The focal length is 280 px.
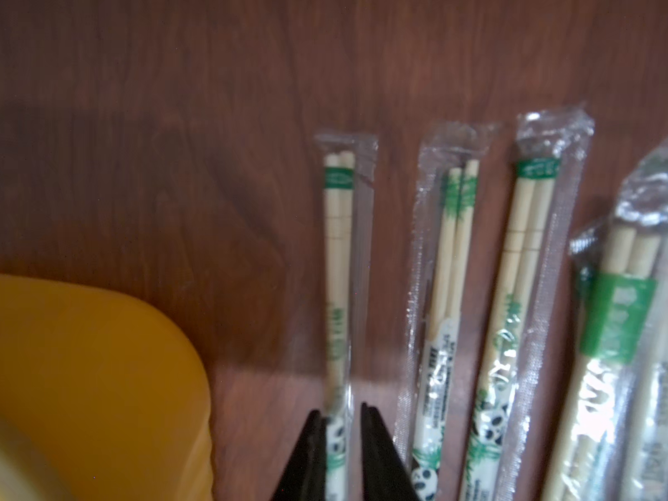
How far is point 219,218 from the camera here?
0.340ft

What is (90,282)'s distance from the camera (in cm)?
11.5

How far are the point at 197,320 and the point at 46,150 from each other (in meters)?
0.078

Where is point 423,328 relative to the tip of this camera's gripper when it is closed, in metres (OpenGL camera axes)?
(0.028, 0.025, -0.007)

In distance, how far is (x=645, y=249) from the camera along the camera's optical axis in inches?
3.39

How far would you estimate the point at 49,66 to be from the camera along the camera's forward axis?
0.101 metres

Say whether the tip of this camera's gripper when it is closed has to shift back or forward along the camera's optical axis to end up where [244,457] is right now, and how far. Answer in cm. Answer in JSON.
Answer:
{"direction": "forward", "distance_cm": 2.8}

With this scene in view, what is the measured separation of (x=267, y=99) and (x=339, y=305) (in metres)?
0.070

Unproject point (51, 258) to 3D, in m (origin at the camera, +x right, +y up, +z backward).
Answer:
(-0.110, -0.003, -0.115)

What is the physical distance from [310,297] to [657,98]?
12.2 centimetres

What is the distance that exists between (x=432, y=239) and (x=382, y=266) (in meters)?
0.019

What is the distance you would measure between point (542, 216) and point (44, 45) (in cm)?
17.4

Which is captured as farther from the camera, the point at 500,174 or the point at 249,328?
the point at 249,328

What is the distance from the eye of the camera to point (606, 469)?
0.343 feet

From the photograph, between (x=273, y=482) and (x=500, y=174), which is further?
(x=273, y=482)

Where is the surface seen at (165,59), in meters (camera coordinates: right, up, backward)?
(-0.055, 0.059, -0.096)

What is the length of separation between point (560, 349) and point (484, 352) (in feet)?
0.086

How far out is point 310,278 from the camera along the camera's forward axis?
4.07 inches

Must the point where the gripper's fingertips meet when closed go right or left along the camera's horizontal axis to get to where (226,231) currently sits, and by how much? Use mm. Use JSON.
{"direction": "left", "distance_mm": 43}

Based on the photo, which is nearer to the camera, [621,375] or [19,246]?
[621,375]

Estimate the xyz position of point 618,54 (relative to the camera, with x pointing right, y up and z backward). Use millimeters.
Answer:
(83, 53, -78)

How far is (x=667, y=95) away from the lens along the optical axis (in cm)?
7.9

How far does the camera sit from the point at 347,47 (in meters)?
0.088

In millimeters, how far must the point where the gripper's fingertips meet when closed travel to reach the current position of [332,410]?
19

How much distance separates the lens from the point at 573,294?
0.092 m
